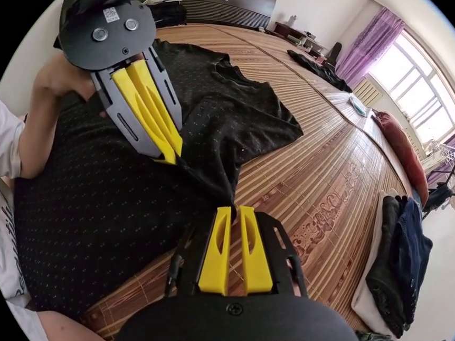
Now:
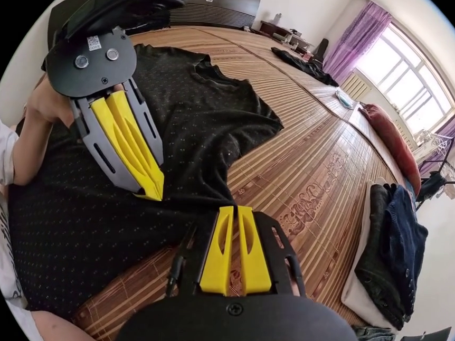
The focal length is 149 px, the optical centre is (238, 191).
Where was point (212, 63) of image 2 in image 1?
[232, 63]
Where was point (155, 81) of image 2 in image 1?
[175, 77]
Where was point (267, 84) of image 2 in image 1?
[286, 88]
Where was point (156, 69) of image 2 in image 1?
[175, 66]
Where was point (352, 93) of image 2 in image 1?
[364, 99]
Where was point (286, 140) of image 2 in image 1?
[306, 147]
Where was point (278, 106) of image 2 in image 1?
[298, 112]
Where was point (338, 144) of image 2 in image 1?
[354, 153]
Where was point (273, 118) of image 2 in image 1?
[293, 123]
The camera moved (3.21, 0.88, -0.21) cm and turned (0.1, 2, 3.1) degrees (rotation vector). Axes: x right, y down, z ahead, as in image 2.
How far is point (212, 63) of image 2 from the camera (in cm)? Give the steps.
Match in image 1: (232, 63)
Lens distortion: too large to triangulate
Depth ≈ 42.4 cm
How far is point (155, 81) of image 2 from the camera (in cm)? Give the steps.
Match in image 1: (175, 77)
Lens distortion: too large to triangulate
Depth ≈ 30.0 cm
